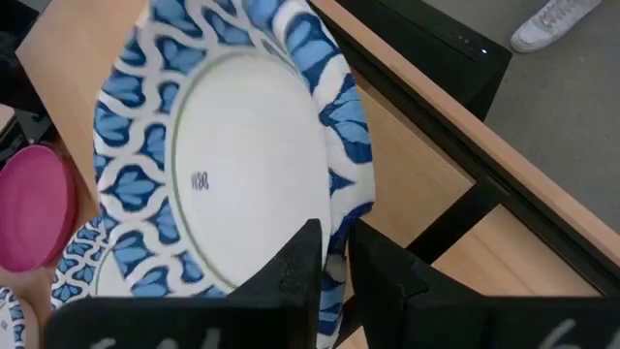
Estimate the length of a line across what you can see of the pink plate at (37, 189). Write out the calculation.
True size ~ 18.7 cm
Edge pixels: (37, 145), (37, 267)
Size in the image = 267 - 145 = 122 px
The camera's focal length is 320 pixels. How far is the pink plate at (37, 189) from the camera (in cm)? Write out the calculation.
Depth = focal length * true size / size in the image = 320 * 18.7 / 122 = 49.0 cm
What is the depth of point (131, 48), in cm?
16.9
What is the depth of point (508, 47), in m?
1.03
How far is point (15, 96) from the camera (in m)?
0.46
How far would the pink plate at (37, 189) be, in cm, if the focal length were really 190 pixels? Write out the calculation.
Depth = focal length * true size / size in the image = 190 * 18.7 / 122 = 29.1 cm
